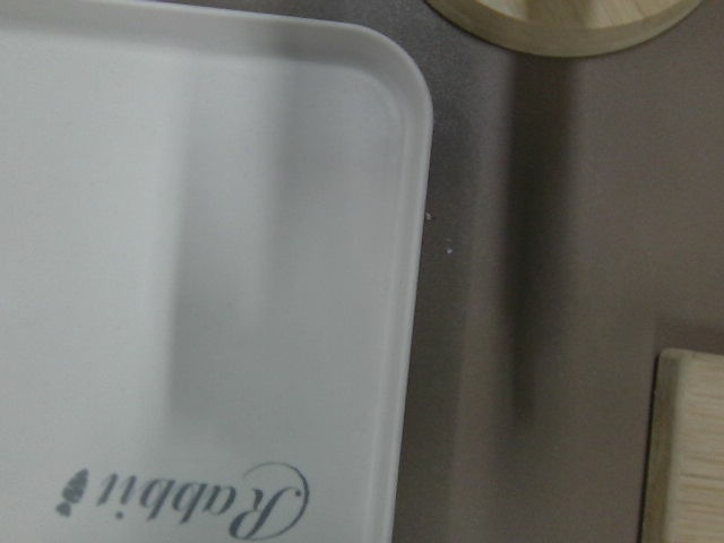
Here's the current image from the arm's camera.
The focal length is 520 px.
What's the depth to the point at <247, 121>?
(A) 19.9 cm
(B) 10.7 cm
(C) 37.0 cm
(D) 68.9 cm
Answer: A
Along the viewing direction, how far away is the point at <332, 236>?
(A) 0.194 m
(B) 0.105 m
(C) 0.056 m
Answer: A
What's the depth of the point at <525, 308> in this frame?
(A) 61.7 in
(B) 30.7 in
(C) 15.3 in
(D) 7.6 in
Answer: D
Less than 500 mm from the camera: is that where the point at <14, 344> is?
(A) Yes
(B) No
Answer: A
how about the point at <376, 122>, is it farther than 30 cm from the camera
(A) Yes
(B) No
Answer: B
